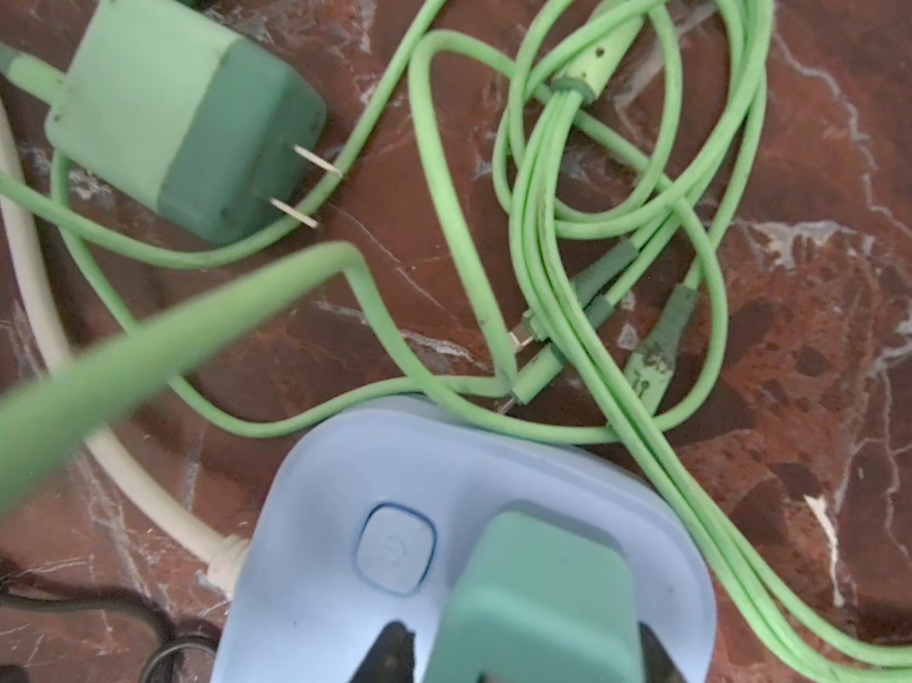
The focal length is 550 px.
For the teal plug seen at (533, 676) to reach the loose green charger seen at (188, 113), which vertical direction in the image does it need to move? Answer: up
Is the claw currently positioned left of the loose green charger seen at (188, 113)? Yes or no? Answer: no
Does the teal plug seen at (533, 676) lie closer to the camera than the loose green charger seen at (188, 113), or farther from it? Answer: closer
In terms of the image's left and right, which way does the teal plug seen at (533, 676) go to reach the loose green charger seen at (188, 113)? Answer: left
